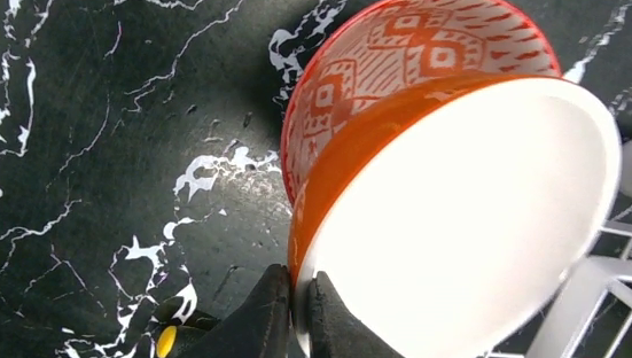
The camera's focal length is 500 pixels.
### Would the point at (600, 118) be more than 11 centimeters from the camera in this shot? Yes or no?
yes

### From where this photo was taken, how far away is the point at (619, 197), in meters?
about 0.298 meters

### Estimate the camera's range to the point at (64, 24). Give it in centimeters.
about 20.8 centimeters

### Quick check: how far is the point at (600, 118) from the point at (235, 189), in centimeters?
about 16.3 centimeters

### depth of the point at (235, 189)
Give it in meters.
about 0.249 meters

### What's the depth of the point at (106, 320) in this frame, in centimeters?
about 26.1 centimeters

